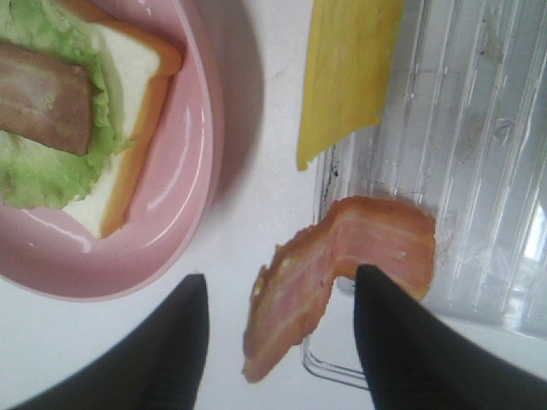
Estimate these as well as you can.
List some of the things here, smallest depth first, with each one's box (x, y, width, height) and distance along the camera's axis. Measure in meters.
yellow cheese slice: [297, 0, 107, 171]; 0.130 m
clear plastic tray: [303, 0, 244, 388]; 0.177 m
bread slice: [58, 0, 123, 238]; 0.183 m
brown meat slice: [0, 42, 92, 113]; 0.191 m
green lettuce leaf: [0, 0, 121, 208]; 0.215 m
pink bowl: [0, 0, 224, 300]; 0.252 m

